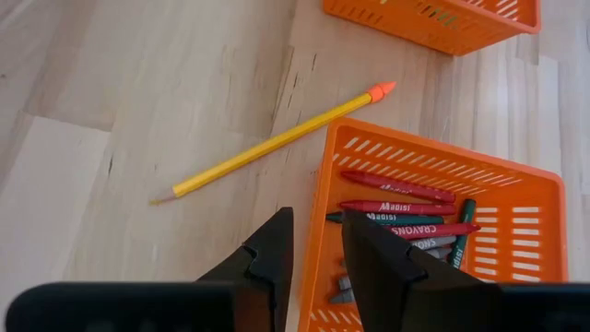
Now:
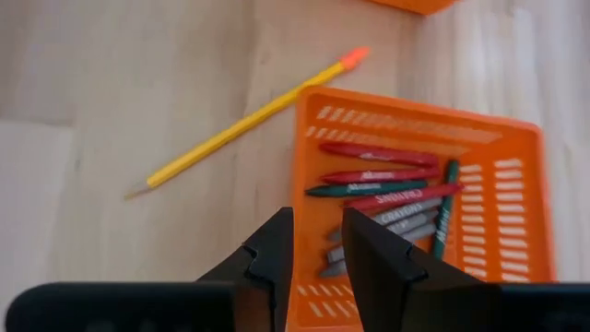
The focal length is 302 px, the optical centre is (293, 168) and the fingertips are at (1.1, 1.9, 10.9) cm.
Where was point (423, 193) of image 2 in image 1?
[438, 229]
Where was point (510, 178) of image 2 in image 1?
[527, 224]
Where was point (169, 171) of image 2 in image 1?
[196, 182]
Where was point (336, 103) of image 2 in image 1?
[362, 136]
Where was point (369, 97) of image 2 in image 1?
[394, 133]
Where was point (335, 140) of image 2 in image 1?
[357, 169]
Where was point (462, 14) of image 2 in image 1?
[488, 56]
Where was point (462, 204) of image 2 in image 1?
[476, 244]
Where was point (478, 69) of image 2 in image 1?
[501, 113]
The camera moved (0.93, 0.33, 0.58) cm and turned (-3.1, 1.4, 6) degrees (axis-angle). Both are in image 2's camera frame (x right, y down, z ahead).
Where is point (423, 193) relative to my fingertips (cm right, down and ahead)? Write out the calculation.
In image 1: (438, 229)
Lens distortion: small
Without the rotation = (438, 229) rotated by (3.1, -1.4, -6) degrees = (433, 197)
Disparity in x = 433 - 423 = 10 px
Pixels from centre = 433 - 293 = 140 px
Depth = (focal length * move right - pixels from centre * move ahead) / disparity = (302 * 0.93 - 140 * 0.58) / 10 = (280.86 - 81.2) / 10 = 199.66 / 10 = 20.0 cm
Right of the camera = (x - centre x) * depth / focal length = (423 - 293) * 20.0 / 302 = 8.6 cm
Down from the camera = (y - centre y) * depth / focal length = (193 - 168) * 20.0 / 302 = 1.7 cm
From the fingertips = (right, down, depth) - fingertips = (8.6, 1.7, 20.0) - (1.1, 1.9, 10.9) = (7.5, -0.2, 9.1) cm
If I closed now, would that point be between the fingertips? no
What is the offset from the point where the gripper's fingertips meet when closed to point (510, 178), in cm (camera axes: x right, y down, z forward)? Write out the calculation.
In image 1: (527, 224)
Lens distortion: small
Without the rotation = (527, 224) rotated by (3.1, -1.4, -6) degrees = (518, 183)
Disparity in x = 518 - 510 = 8 px, too small to triangulate
Depth ≈ 18.8 cm
Right of the camera ≈ 13.7 cm
Down from the camera ≈ 0.6 cm
From the fingertips = (right, down, depth) - fingertips = (13.7, 0.6, 18.8) - (1.1, 1.9, 10.9) = (12.6, -1.3, 7.9) cm
If I closed now, would that point be between the fingertips? no
